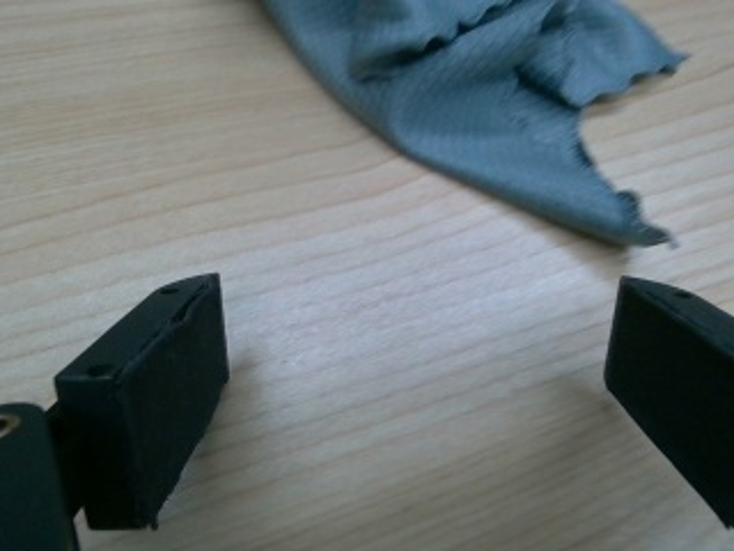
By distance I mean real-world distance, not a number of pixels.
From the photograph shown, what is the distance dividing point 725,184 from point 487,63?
2.83 inches

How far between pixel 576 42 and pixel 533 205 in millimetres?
62

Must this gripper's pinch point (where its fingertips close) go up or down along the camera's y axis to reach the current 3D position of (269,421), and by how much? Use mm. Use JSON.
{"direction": "down", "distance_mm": 23}

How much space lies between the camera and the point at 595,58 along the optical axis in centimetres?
15.1

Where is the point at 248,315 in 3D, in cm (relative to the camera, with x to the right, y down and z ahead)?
(-2.6, 0.9, 11.0)

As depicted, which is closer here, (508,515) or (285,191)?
(508,515)

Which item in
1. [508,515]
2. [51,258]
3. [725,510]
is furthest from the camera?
[51,258]

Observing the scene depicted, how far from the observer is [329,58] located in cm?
14.4

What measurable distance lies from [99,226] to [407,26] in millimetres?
91

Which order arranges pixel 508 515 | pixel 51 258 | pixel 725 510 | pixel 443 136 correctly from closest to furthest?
pixel 725 510 < pixel 508 515 < pixel 51 258 < pixel 443 136

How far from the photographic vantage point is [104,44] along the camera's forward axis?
15.4cm

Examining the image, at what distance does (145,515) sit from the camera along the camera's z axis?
0.211 ft

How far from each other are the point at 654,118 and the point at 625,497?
0.107 metres

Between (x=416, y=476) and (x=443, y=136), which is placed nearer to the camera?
(x=416, y=476)

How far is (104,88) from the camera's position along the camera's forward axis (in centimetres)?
14.5

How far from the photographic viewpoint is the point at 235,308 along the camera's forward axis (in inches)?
4.37

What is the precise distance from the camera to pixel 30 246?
0.118 meters

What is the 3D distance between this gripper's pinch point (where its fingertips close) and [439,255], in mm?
14

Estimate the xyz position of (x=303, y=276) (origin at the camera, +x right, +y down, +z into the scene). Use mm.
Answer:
(-15, 0, 115)

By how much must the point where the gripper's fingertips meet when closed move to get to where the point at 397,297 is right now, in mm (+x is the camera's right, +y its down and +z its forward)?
(-4, -2, 1)

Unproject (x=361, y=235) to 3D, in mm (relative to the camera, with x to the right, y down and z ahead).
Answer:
(-1, -10, 121)

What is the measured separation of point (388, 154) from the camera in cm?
13.4

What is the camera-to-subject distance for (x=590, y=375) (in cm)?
10.5

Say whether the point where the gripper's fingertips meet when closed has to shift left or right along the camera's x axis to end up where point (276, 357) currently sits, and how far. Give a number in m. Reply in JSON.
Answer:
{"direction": "left", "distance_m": 0.030}

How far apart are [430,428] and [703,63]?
14.8 centimetres

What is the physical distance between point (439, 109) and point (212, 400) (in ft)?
0.308

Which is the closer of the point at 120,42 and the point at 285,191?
the point at 285,191
